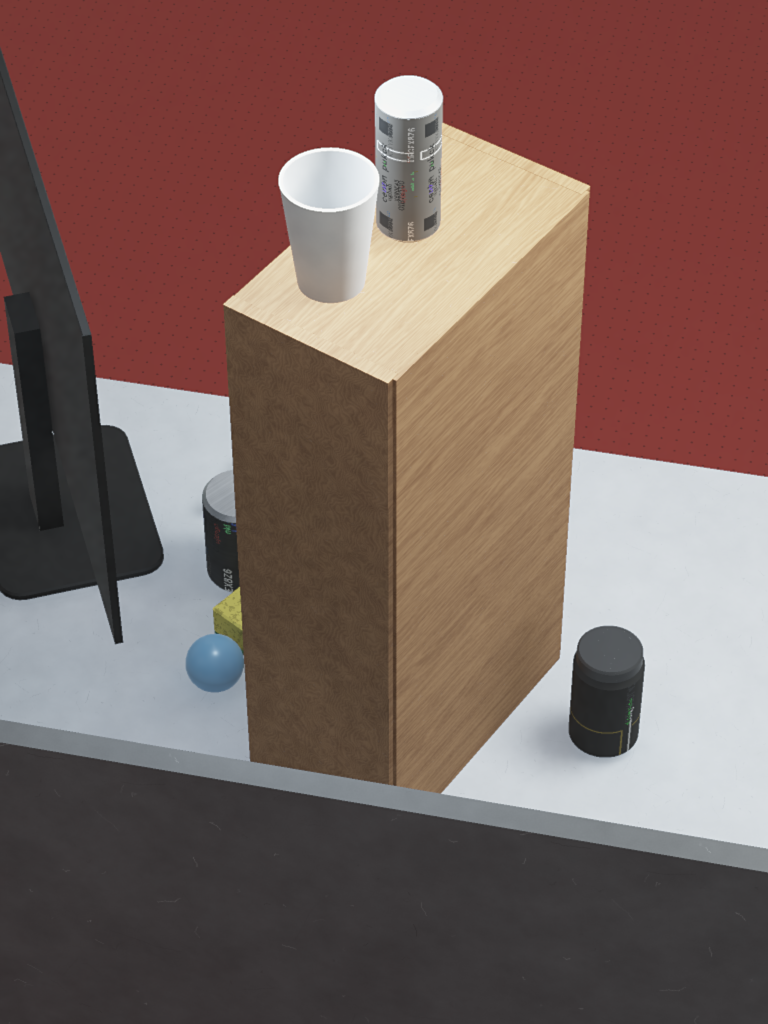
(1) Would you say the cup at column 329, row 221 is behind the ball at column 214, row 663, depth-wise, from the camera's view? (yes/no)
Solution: No.
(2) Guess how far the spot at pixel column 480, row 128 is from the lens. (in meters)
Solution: 4.8 m.
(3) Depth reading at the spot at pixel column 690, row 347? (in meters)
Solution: 4.4 m.
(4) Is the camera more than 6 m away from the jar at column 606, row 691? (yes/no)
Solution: No.
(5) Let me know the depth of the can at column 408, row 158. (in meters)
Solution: 2.2 m.
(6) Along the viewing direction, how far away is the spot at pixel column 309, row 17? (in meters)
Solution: 5.0 m.
